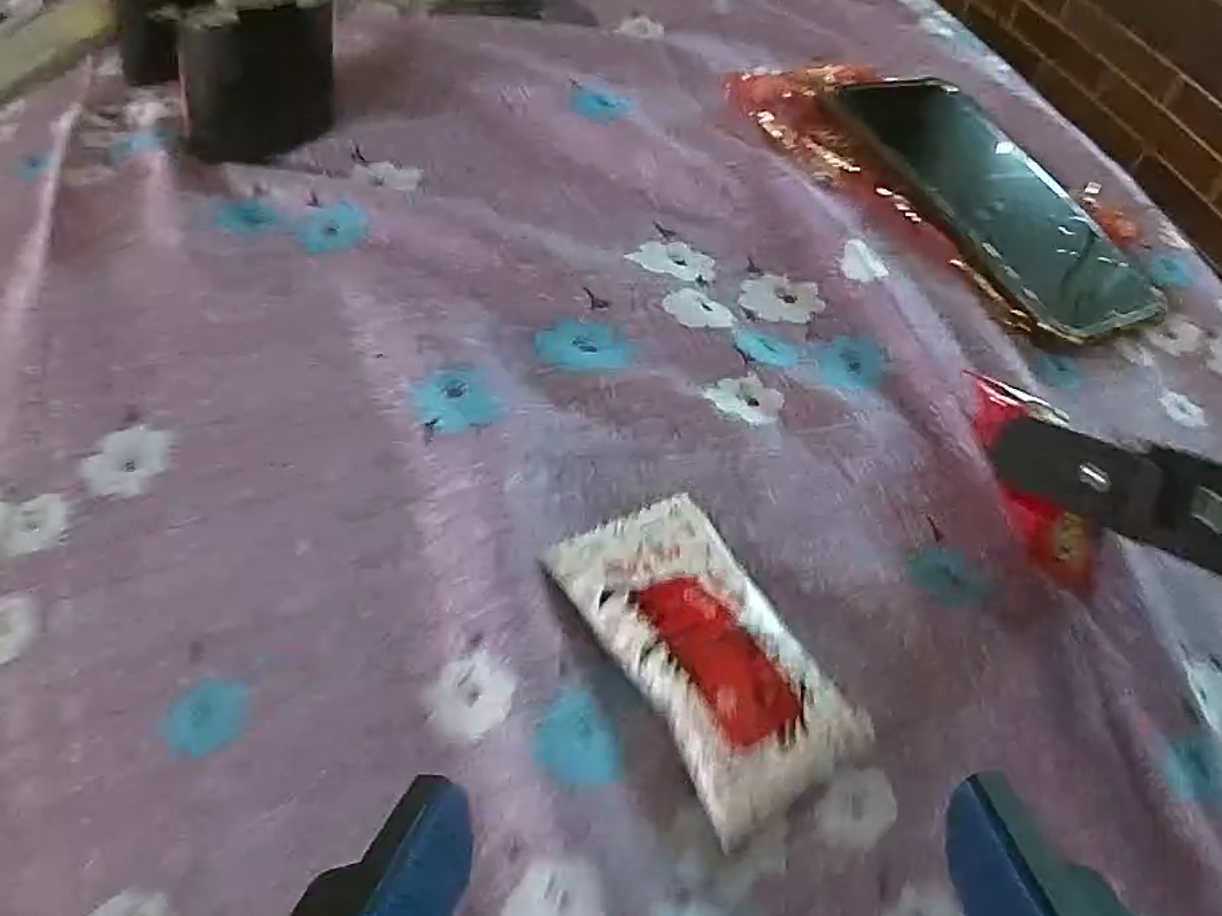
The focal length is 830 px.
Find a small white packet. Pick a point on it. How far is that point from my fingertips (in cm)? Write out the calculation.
Where the fingertips would meet: pixel (706, 785), depth ≈ 13.1 cm
Small white packet: pixel (765, 727), depth ≈ 16.6 cm
Ahead = object depth - fingertip depth = 16.6 - 13.1 = 3.5 cm
Right of the fingertips ≈ 1.2 cm
Down from the fingertips ≈ -0.3 cm
Total distance = sqrt(ahead^2 + right^2 + down^2) = sqrt(3.5^2 + 1.2^2 + (-0.3)^2) = 3.7 cm
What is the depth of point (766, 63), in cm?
32.6
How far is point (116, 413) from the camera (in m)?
0.176
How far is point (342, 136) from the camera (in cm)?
24.7
